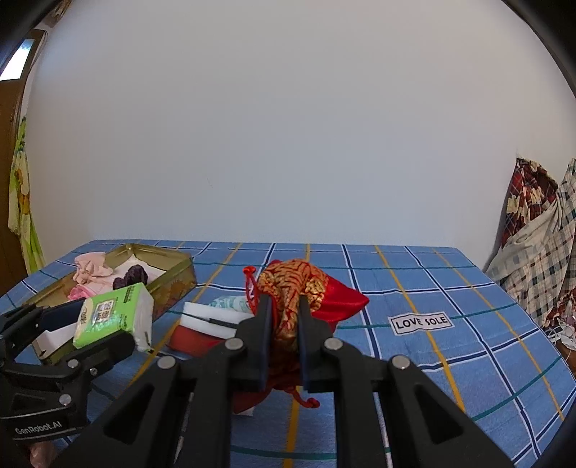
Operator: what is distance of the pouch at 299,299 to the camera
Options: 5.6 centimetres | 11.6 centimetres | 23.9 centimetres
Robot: 11.6 centimetres
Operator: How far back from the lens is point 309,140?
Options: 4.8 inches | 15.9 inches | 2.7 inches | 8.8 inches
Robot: 15.9 inches
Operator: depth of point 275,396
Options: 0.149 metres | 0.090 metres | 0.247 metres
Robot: 0.149 metres
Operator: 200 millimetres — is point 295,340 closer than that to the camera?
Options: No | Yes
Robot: Yes
